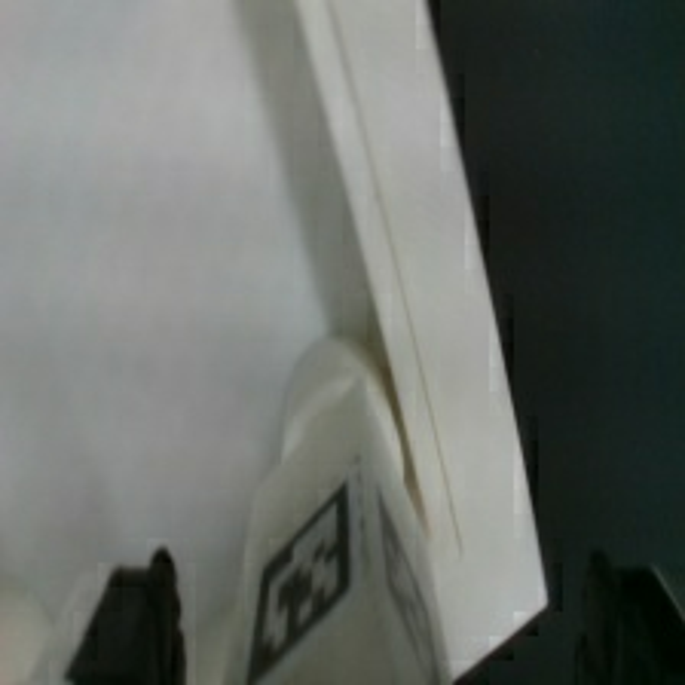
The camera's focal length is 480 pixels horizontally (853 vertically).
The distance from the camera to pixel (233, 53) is 13.8 cm.
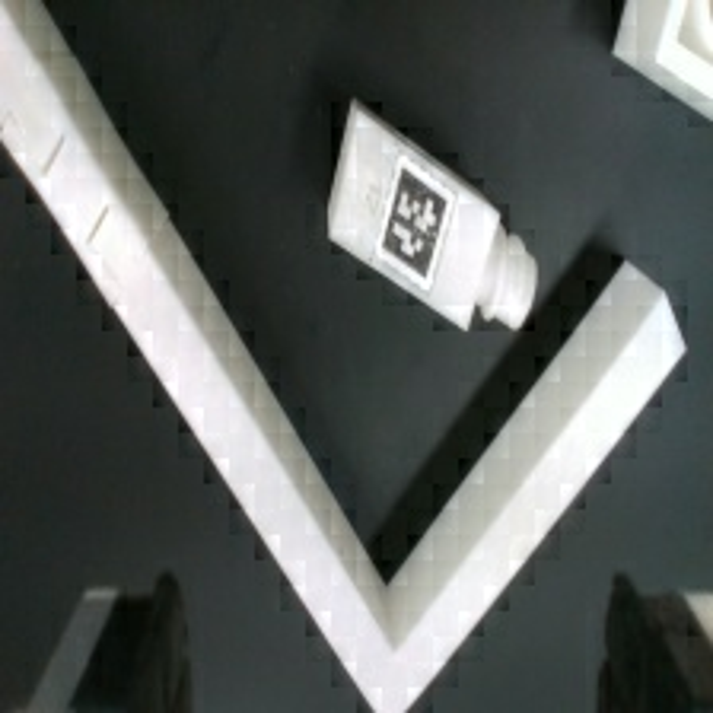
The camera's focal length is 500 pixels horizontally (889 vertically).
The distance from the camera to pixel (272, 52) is 21.2 cm.
